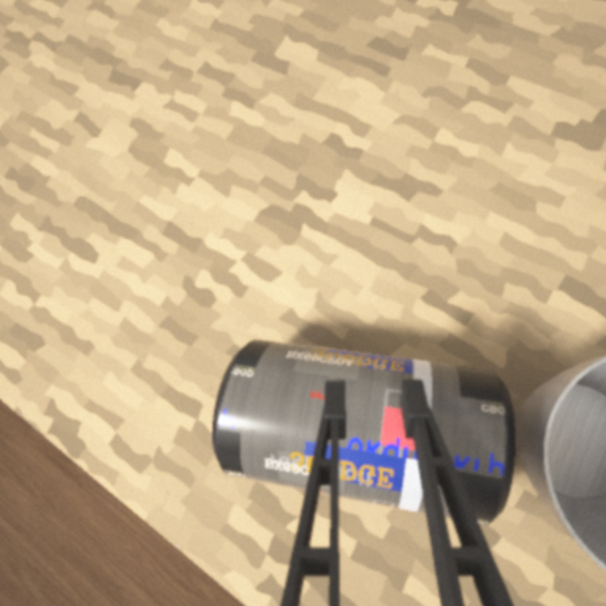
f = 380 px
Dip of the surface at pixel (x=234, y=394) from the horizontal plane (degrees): 12°
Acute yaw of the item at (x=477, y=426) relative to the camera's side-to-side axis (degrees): 9°
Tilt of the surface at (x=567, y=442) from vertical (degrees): 90°
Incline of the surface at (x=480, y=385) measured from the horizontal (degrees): 50°
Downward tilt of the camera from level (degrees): 73°
